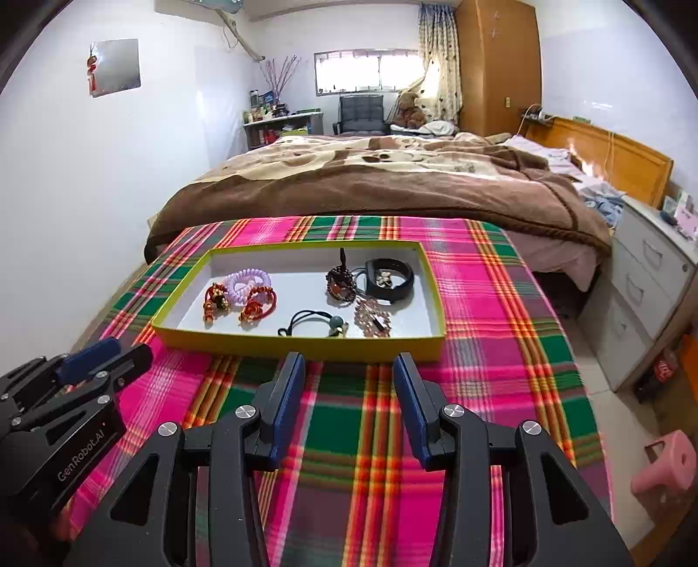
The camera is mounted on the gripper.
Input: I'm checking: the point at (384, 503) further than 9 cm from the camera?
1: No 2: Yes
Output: 2: Yes
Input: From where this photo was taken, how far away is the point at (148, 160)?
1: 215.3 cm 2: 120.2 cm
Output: 2: 120.2 cm
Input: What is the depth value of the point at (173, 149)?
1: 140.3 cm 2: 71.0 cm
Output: 1: 140.3 cm
